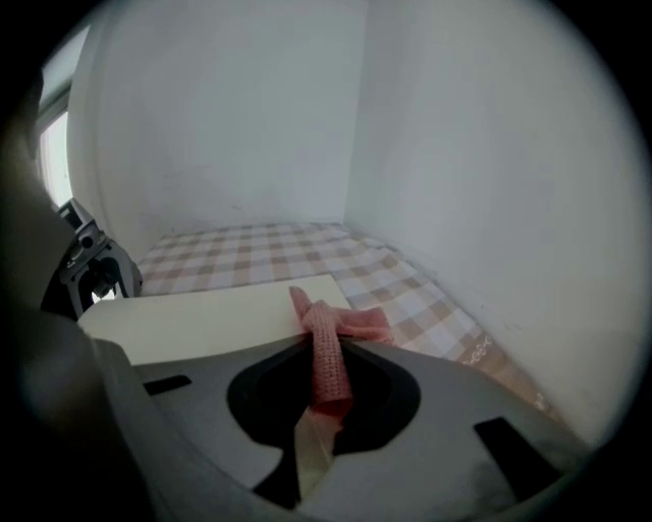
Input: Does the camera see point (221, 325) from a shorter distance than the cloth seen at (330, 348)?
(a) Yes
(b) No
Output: (b) No
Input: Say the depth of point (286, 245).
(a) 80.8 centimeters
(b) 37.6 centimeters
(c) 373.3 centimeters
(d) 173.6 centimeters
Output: (b) 37.6 centimeters
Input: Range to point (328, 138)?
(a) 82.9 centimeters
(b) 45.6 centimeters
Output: (b) 45.6 centimeters
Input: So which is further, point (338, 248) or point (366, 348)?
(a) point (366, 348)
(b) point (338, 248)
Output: (b) point (338, 248)
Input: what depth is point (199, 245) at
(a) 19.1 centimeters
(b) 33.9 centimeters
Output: (b) 33.9 centimeters
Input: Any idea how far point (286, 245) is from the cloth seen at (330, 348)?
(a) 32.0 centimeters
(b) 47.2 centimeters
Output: (a) 32.0 centimeters
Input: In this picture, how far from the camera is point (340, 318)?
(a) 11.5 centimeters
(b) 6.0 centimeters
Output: (a) 11.5 centimeters
